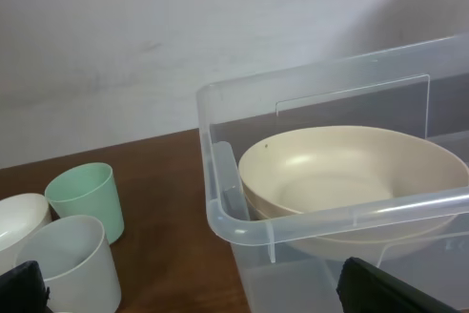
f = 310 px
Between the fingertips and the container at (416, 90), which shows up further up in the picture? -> the container at (416, 90)
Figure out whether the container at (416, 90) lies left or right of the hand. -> right
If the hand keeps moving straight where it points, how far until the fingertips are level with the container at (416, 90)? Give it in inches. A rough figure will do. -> 13 in
